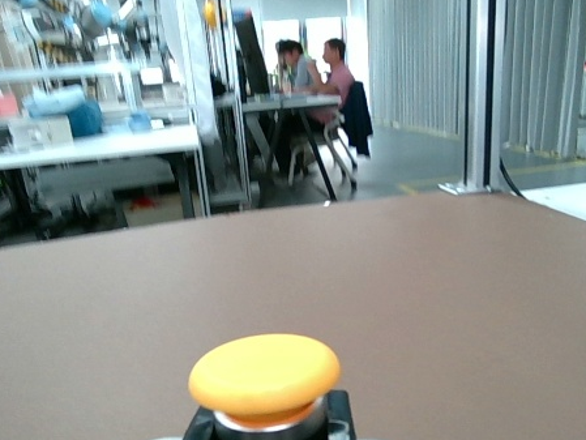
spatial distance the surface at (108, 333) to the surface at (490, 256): 31.7 cm.
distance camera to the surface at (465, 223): 53.0 cm.
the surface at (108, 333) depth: 35.4 cm.
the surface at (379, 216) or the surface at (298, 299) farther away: The surface at (379, 216).
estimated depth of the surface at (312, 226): 55.9 cm.
